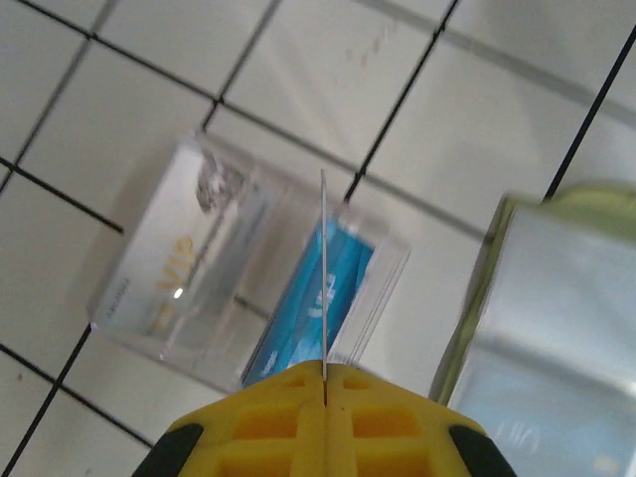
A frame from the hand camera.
What depth does the camera see the spot at pixel x=605, y=124 at? Answer: 221 mm.
Estimate the distance between the camera and the spot at pixel x=201, y=225. Answer: 181 mm.
depth from camera for the spot at pixel x=92, y=390 Answer: 234 mm.
